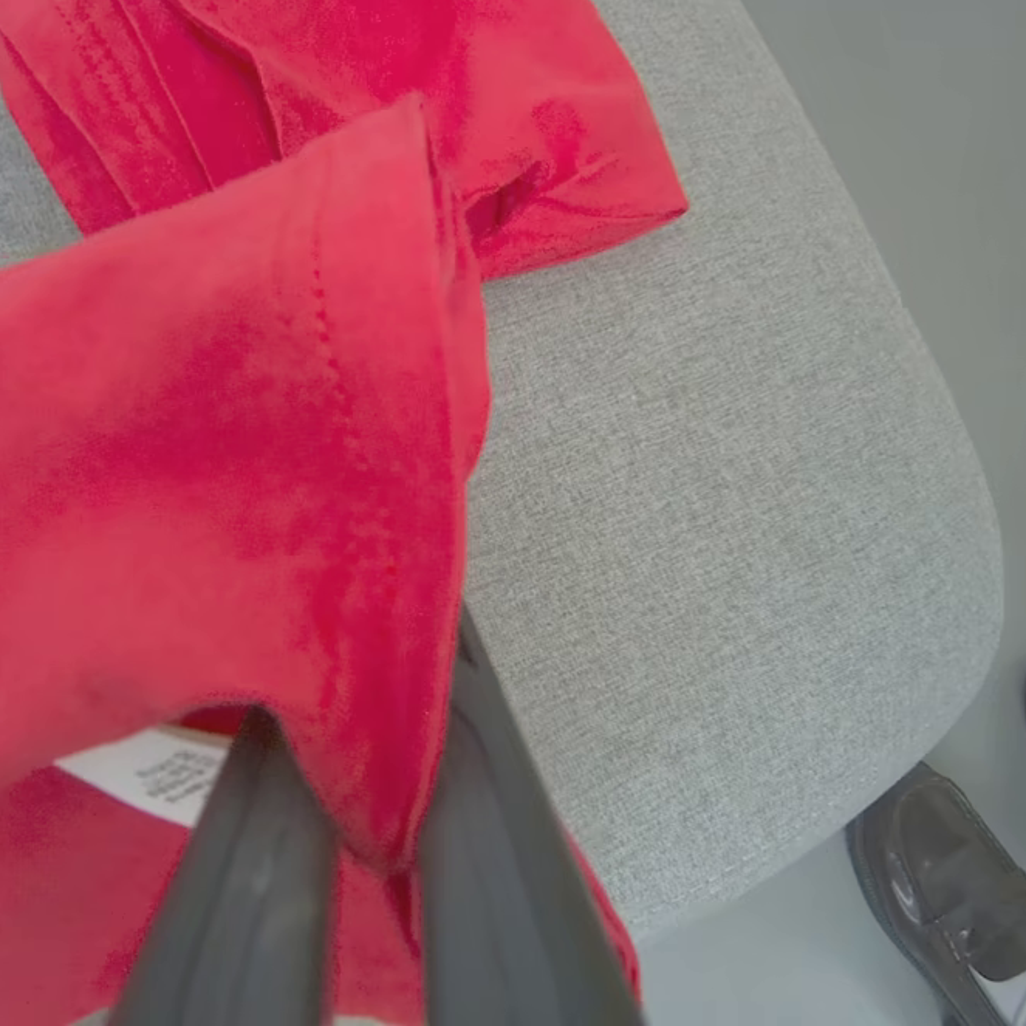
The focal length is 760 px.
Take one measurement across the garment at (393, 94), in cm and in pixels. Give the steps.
True size ≈ 16.0 cm
Edge pixels: (5, 94), (642, 94)
Apparent size = 642 - 5 = 637 px
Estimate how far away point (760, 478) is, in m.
0.22
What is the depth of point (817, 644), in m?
0.22
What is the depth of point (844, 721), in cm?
21.4
